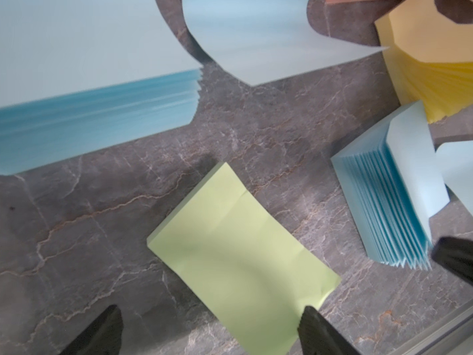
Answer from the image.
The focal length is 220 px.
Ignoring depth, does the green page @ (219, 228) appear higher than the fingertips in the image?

Yes.

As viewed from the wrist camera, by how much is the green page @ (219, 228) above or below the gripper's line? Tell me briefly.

2.7 cm up in the wrist view.

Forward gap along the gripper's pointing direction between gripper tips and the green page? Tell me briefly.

About 2.4 cm, forward only.

